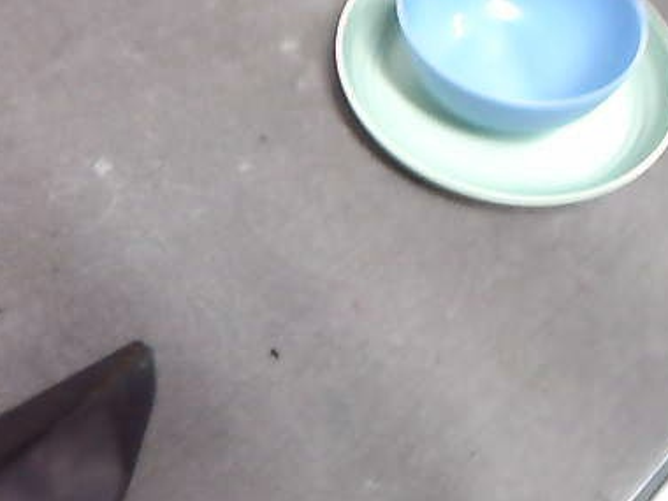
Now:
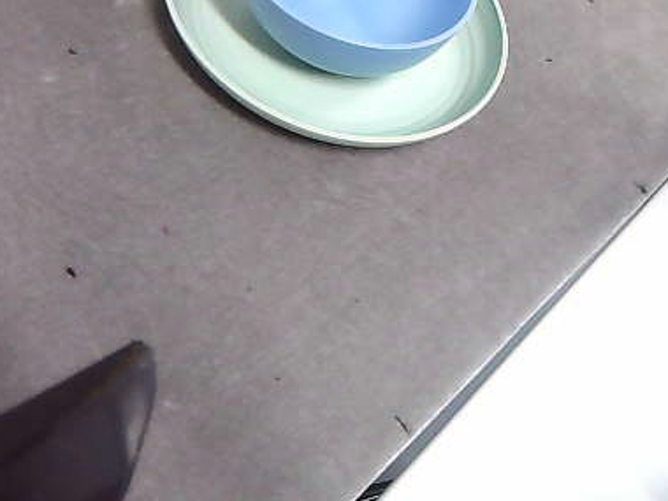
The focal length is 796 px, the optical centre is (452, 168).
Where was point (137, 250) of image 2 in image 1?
[332, 329]
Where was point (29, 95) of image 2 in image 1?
[227, 185]
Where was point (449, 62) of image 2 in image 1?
[621, 107]
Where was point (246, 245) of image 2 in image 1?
[432, 316]
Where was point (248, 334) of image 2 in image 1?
[440, 410]
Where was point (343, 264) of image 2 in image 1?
[528, 331]
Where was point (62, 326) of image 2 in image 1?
[270, 408]
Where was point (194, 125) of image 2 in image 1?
[374, 199]
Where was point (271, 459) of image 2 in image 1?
out of view
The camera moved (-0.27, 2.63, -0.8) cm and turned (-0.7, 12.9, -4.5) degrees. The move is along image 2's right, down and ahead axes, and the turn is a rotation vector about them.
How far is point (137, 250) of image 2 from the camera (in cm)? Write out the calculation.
In image 1: (332, 329)
Lens distortion: small
Without the rotation = (332, 329) rotated by (0.7, -12.9, 4.5) degrees = (127, 311)
Parallax in y = 311 - 250 = 61 px
Pixels from centre = 311 - 168 = 143 px
Depth = (focal length * move down - pixels from centre * move ahead) / parallax = (796 * 2.63 - 143 * (-0.8)) / 61 = (2093.48 - (-114.4)) / 61 = 2207.88 / 61 = 36.2 cm
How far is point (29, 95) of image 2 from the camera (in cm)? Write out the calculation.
In image 1: (227, 185)
Lens distortion: small
Without the rotation = (227, 185) rotated by (0.7, -12.9, 4.5) degrees = (16, 149)
Parallax in y = 149 - 95 = 54 px
Pixels from centre = 149 - 168 = -19 px
Depth = (focal length * move down - pixels from centre * move ahead) / parallax = (796 * 2.63 - (-19) * (-0.8)) / 54 = (2093.48 - 15.2) / 54 = 2078.28 / 54 = 38.5 cm
